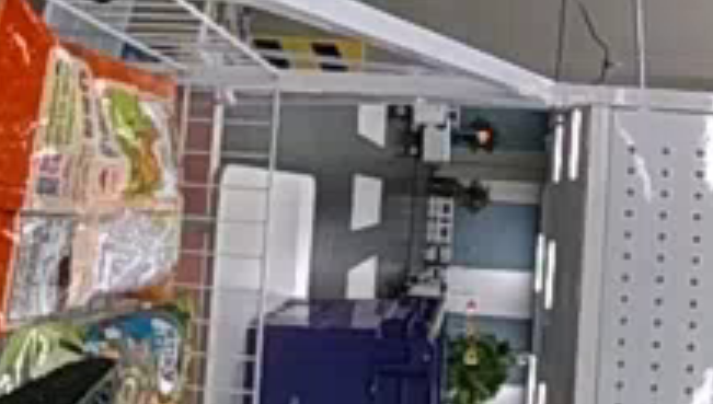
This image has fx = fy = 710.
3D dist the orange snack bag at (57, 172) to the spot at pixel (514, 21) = 198.2 cm
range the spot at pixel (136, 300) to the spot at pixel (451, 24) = 183.5 cm
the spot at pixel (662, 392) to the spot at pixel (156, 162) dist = 39.3 cm
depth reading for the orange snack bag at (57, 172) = 35.2 cm
